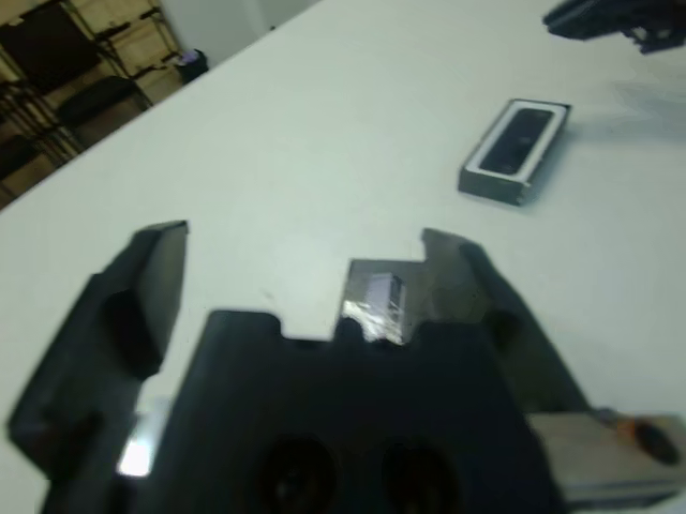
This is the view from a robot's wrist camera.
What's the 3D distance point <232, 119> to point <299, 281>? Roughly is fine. approx. 13 inches
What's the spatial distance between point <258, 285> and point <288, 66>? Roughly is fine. approx. 17 inches
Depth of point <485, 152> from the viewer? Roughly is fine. approx. 10 inches
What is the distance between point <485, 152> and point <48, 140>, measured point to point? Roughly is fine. approx. 100 inches
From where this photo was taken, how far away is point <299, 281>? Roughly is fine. approx. 10 inches
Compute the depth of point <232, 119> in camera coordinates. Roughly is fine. approx. 18 inches
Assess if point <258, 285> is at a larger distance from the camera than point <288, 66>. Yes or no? no
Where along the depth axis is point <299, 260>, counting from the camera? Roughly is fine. approx. 10 inches
